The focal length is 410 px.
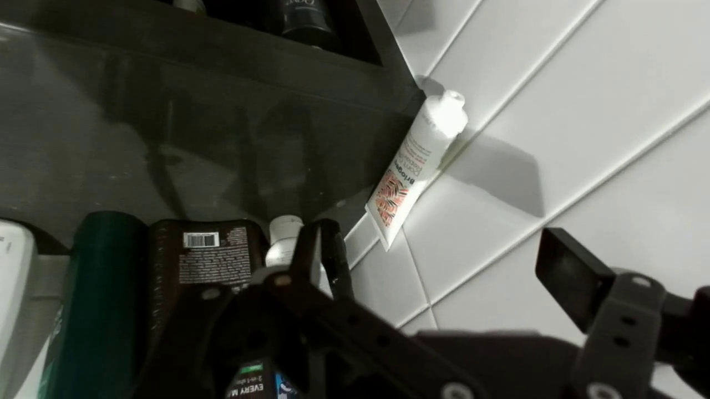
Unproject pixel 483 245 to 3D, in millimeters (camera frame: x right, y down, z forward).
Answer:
(76, 27, 240)

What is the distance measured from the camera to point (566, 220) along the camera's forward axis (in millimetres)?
198

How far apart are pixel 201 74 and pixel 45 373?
0.181m

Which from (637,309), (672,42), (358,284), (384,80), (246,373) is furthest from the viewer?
(358,284)

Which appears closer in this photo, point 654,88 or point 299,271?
point 299,271

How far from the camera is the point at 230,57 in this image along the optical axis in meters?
0.226

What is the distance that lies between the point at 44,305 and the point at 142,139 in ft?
0.522

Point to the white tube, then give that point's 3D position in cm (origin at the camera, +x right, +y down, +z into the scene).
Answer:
(411, 165), at (3.7, -2.2, 26.7)

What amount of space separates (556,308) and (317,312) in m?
0.150

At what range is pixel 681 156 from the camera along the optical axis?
161 mm

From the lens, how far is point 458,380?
7.1 cm

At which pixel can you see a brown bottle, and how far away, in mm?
[216, 249], 301 mm

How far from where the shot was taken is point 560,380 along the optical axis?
0.082 metres

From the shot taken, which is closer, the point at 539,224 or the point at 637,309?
the point at 637,309

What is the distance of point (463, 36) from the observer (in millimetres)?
273

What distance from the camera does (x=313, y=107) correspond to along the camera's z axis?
246mm

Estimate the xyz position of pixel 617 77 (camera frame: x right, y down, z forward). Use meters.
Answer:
(0.119, -0.056, 0.186)

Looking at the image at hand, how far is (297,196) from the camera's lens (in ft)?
1.031

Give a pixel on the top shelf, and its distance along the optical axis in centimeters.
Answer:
(221,121), 23.8 centimeters

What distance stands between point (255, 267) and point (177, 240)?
2.34 inches

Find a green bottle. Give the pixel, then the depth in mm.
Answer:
(111, 277), 255 mm
